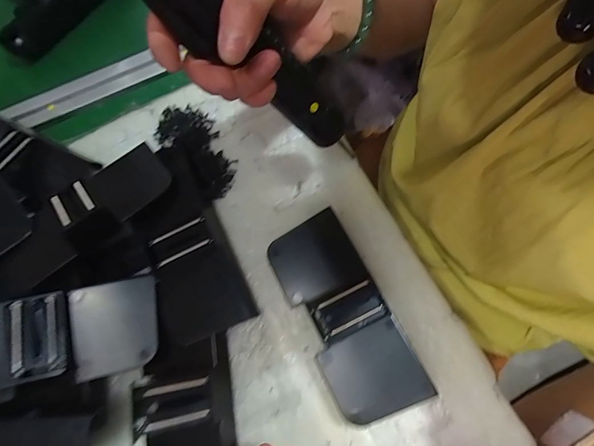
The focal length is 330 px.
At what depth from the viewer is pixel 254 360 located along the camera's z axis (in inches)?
10.86

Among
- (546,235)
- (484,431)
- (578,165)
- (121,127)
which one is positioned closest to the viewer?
(578,165)

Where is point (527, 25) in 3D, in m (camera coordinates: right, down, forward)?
(0.117, -0.100, 0.167)

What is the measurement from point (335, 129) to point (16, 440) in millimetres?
301

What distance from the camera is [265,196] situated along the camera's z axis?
31.9 centimetres

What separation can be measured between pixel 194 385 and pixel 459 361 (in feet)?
0.69

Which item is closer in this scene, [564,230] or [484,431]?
[564,230]

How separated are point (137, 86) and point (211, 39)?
0.24 m

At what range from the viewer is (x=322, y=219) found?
0.29 meters

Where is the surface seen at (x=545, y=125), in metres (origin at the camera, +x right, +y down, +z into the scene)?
(0.129, -0.050, 0.170)

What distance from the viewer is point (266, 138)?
33.6 centimetres

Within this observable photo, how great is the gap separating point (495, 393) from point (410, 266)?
116mm

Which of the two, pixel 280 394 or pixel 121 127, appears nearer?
pixel 280 394

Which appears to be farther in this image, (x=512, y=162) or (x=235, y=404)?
(x=235, y=404)

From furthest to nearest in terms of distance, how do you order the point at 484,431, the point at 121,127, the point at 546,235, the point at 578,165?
the point at 121,127, the point at 484,431, the point at 546,235, the point at 578,165

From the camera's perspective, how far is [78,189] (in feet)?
0.99

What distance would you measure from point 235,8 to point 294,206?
18.1 cm

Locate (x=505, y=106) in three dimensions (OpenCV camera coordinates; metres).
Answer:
(0.119, -0.066, 0.186)

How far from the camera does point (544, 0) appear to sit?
15.9 cm

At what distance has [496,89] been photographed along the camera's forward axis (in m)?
0.19

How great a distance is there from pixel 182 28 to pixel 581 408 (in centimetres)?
104.5

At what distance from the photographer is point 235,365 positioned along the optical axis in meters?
0.28

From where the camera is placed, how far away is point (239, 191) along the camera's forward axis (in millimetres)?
322
